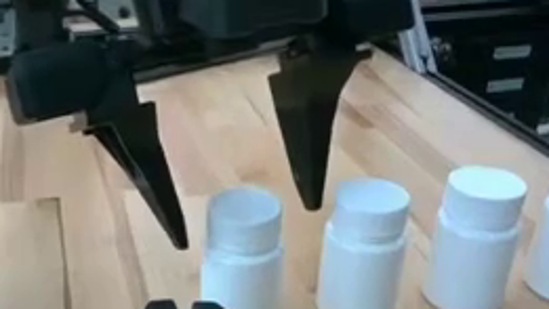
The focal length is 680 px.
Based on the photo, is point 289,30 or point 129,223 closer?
point 289,30

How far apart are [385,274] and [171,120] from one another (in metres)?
0.302

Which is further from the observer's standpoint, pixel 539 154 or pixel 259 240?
pixel 539 154

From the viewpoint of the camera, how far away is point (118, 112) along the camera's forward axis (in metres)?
0.283

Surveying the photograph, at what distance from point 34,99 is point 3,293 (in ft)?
0.503

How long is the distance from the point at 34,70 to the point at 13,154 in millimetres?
282

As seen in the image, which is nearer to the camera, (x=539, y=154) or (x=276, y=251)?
(x=276, y=251)

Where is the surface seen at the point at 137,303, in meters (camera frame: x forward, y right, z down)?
(0.365, -0.075, 0.082)

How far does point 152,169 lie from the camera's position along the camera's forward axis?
0.980ft

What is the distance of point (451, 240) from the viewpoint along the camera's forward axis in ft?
1.209

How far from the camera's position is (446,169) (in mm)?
542

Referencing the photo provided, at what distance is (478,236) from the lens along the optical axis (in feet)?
1.183

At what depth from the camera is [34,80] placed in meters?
0.261

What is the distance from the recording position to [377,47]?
812mm

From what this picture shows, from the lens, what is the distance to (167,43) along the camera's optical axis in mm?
298

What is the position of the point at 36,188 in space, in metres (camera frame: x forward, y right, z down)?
(0.471, -0.171, 0.023)

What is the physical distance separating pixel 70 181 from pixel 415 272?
0.243 m
